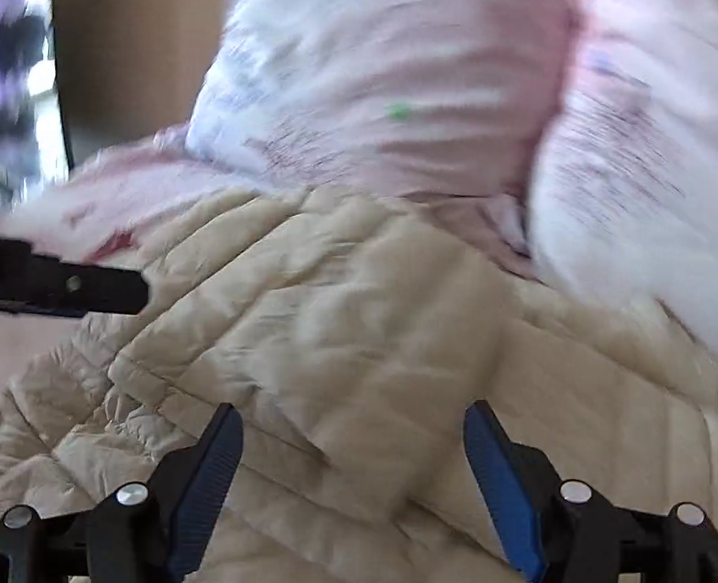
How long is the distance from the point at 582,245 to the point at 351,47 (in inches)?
11.13

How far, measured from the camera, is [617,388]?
0.257m

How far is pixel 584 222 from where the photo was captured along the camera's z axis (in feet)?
1.074

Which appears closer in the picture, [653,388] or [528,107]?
[653,388]

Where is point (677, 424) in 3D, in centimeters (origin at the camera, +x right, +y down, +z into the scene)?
(23.8, 9.6, 23.7)

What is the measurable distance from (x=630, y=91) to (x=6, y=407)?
517mm

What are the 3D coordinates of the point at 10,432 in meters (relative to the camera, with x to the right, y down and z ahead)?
(-0.215, 0.085, 0.184)

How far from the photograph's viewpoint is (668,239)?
276mm

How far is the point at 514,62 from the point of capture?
0.324 meters

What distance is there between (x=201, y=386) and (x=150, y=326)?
2.12 inches

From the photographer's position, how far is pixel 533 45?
31.4 cm

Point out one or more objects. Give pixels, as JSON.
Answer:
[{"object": "jacket", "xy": [355, 353]}]

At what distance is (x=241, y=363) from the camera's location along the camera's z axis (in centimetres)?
21.1

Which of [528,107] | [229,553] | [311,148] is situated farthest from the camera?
[311,148]

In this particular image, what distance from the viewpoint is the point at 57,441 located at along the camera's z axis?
189 mm

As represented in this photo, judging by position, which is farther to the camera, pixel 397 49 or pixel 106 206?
pixel 106 206

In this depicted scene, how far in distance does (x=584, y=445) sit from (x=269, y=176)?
15.52 inches

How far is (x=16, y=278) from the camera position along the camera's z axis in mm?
107
